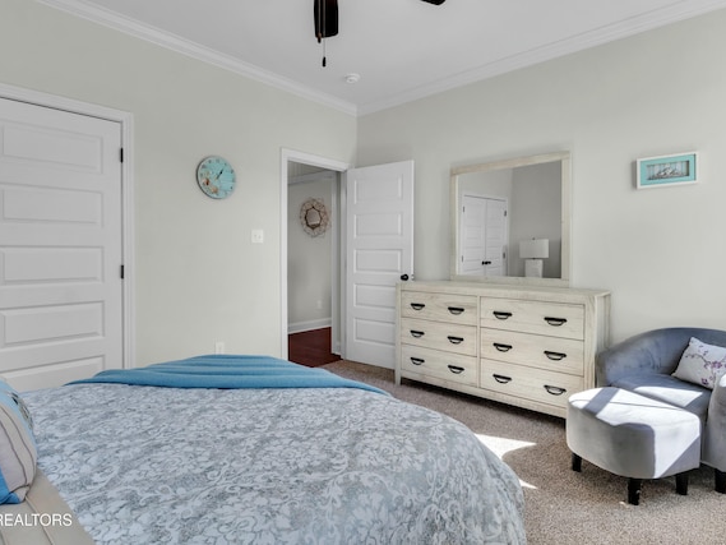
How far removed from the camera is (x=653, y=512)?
76.9 inches

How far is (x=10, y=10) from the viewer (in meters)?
2.53

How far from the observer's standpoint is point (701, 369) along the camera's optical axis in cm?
234

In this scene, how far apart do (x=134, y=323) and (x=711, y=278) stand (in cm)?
382

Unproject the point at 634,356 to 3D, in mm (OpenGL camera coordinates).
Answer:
(1633, -505, -2583)

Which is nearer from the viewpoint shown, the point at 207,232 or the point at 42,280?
the point at 42,280

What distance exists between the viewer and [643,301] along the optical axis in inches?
115

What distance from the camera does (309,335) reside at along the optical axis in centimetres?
625

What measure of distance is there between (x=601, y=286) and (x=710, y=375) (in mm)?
944

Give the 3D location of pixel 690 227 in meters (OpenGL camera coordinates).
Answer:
(2.09, 0.29, -2.74)

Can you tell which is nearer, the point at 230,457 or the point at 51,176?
the point at 230,457

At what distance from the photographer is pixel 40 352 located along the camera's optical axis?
270 cm

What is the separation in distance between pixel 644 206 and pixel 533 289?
91cm

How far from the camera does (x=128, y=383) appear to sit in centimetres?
180

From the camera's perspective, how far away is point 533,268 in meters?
3.45

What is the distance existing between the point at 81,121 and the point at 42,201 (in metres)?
0.58

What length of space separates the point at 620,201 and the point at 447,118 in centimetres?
169

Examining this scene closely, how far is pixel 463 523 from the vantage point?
121 centimetres

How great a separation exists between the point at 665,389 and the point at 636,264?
99 centimetres

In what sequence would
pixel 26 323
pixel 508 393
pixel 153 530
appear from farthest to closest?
1. pixel 508 393
2. pixel 26 323
3. pixel 153 530

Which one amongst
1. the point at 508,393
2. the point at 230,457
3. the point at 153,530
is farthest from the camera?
the point at 508,393

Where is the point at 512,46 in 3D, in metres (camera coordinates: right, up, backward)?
(1.15, 1.73, -3.30)

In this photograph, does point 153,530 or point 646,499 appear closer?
point 153,530
